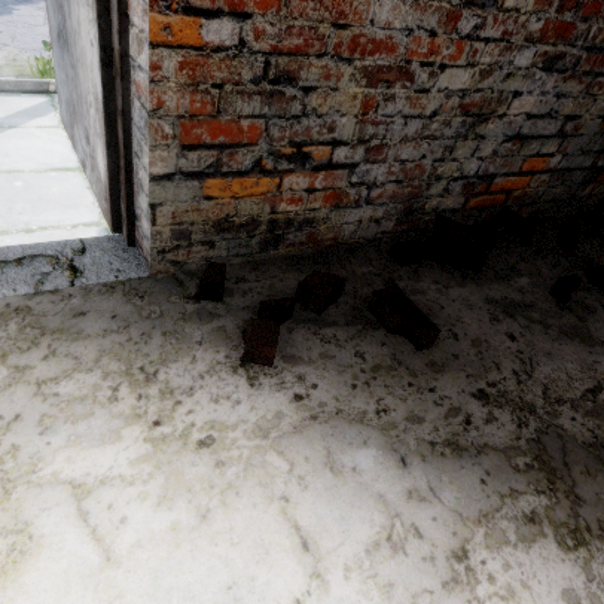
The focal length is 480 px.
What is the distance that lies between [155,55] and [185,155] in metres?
0.31

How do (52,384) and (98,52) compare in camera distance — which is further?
(98,52)

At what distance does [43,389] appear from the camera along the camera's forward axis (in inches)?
52.5

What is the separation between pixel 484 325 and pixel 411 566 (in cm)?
115

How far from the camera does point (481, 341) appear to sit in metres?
1.96

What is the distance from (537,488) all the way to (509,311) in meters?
0.91

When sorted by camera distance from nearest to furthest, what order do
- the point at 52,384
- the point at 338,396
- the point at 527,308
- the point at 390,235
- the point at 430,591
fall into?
the point at 430,591 < the point at 52,384 < the point at 338,396 < the point at 527,308 < the point at 390,235

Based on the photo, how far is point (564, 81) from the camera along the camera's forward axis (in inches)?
91.1

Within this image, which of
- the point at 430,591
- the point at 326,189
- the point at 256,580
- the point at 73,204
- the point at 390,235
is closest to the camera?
the point at 256,580

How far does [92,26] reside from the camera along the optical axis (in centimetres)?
158

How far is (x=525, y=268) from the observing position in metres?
2.51

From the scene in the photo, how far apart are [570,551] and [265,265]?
4.71 feet

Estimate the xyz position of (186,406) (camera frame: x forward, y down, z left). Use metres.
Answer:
(1.40, 0.32, 0.35)

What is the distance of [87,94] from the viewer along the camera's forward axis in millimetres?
1884

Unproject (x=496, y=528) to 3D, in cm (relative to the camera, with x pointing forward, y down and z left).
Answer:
(131, 64, -54)

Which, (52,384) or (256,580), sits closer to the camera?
(256,580)

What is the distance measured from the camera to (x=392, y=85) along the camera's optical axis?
1847 mm

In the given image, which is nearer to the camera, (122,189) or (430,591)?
(430,591)

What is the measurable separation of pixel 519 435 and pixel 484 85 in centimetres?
141

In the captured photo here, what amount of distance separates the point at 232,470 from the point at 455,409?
81 centimetres

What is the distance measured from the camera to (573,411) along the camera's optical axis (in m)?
1.76

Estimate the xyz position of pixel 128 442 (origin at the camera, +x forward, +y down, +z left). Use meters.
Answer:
(1.26, 0.39, 0.48)

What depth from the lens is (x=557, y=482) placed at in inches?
58.5
